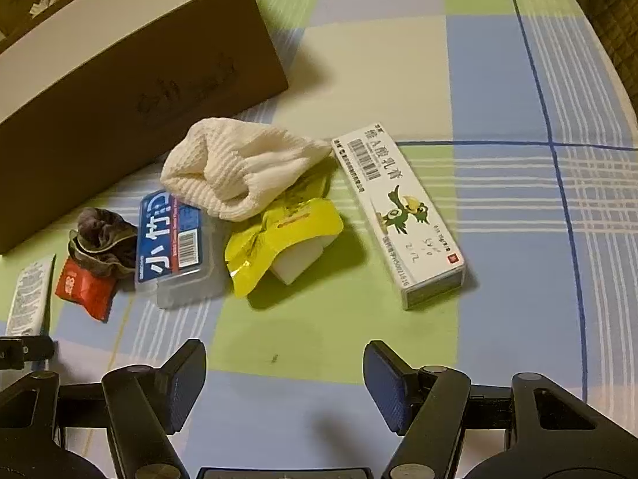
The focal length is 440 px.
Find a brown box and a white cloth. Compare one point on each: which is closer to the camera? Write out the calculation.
Brown box: at (164, 43), depth ≈ 29.2 cm
White cloth: at (229, 167), depth ≈ 26.2 cm
Comparison: 26.2 < 29.2
Closer: white cloth
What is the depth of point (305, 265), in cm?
26.2
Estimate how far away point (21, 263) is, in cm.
36.9
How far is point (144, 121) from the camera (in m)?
0.34
